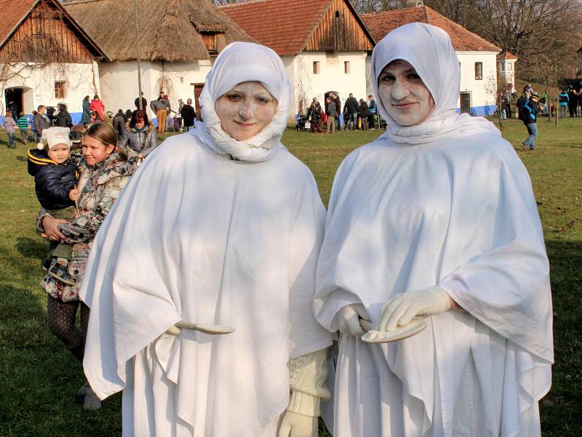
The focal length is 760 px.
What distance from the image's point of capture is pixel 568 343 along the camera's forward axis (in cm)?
584

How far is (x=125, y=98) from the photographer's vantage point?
3522cm

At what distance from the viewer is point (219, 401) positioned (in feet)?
9.95

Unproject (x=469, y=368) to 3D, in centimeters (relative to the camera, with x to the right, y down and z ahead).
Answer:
(66, 55, 281)

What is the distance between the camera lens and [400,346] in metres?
2.78

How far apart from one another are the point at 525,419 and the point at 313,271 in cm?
99

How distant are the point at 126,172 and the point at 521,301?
2.80 metres

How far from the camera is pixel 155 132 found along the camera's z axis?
551 inches

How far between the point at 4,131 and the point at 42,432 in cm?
2723

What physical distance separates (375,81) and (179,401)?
1486 millimetres

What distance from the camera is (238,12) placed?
140 feet

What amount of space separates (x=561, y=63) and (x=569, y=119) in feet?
73.4

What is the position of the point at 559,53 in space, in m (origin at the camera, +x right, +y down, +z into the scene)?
(20.08, -12.34, 57.19)

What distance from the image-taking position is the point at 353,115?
104 ft

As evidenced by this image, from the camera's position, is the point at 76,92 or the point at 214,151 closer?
the point at 214,151

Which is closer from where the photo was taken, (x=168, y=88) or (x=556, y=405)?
(x=556, y=405)

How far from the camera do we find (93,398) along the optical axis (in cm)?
518

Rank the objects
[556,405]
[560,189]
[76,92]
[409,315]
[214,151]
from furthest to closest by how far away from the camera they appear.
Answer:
[76,92], [560,189], [556,405], [214,151], [409,315]

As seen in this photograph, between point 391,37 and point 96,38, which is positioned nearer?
point 391,37

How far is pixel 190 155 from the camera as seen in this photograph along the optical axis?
3.11 m

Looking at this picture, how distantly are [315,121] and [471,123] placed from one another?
2740cm

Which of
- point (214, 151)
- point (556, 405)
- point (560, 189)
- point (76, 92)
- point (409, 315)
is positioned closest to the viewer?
point (409, 315)

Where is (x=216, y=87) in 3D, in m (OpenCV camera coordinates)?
(-0.30, -0.52, 3.07)
